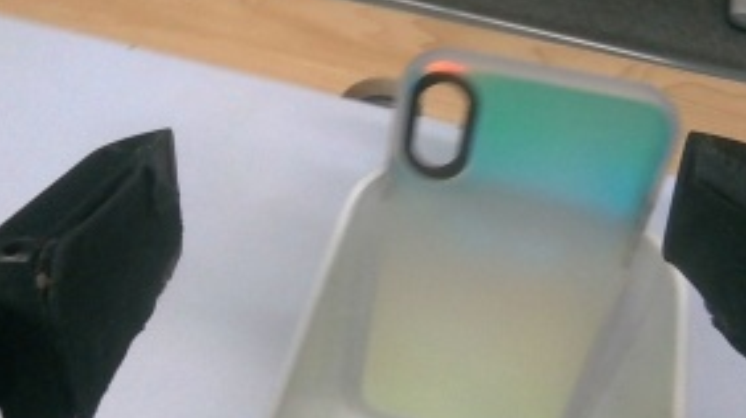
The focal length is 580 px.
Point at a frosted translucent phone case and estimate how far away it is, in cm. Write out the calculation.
Pixel: (488, 244)
Endpoints: (343, 228), (606, 315)
Size in pixels = √((606 − 343)² + (315 − 228)²) = 277 px
Actual size ≈ 8.5 cm
Distance = focal length × actual size / size in pixels = 580 × 8.5 / 277 = 17.8 cm
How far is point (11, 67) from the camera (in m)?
0.335
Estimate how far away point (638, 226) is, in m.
0.158
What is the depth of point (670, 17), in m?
1.262
